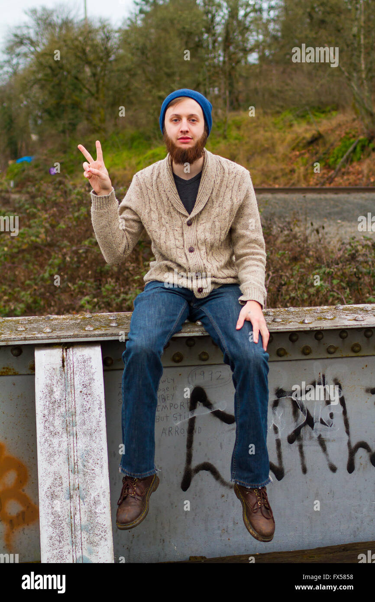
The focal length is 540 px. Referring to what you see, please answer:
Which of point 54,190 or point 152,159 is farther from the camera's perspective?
point 152,159

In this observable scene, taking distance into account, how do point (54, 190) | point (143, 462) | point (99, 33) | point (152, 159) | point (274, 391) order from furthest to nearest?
point (99, 33) > point (152, 159) > point (54, 190) > point (274, 391) > point (143, 462)

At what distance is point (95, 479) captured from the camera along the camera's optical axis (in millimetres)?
2268

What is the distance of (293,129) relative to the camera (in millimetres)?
17844

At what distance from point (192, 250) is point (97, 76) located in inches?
873

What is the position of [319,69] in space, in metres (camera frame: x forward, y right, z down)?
(18.94, 4.62, -8.06)

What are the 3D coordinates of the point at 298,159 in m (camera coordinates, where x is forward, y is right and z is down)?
(16.00, 3.26, -4.17)

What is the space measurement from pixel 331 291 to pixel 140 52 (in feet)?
61.5

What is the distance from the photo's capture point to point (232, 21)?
66.1ft

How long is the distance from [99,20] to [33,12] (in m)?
3.14

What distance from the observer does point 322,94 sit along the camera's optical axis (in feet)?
62.5

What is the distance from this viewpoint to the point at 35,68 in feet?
72.1

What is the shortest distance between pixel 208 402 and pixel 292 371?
0.45 meters

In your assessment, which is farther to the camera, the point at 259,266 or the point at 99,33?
the point at 99,33

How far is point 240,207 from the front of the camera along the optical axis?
9.36 ft

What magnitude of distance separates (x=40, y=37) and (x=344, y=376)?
79.3 feet

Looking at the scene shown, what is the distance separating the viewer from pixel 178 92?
276 centimetres

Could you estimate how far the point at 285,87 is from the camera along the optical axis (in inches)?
787

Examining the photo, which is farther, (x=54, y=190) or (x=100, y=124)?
(x=100, y=124)

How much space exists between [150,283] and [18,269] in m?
5.38

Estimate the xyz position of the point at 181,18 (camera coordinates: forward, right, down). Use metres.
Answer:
(20.47, -0.22, -10.66)

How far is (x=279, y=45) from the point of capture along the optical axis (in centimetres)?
2253

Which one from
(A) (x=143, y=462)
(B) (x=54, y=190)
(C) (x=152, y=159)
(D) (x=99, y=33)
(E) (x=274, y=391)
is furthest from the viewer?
(D) (x=99, y=33)
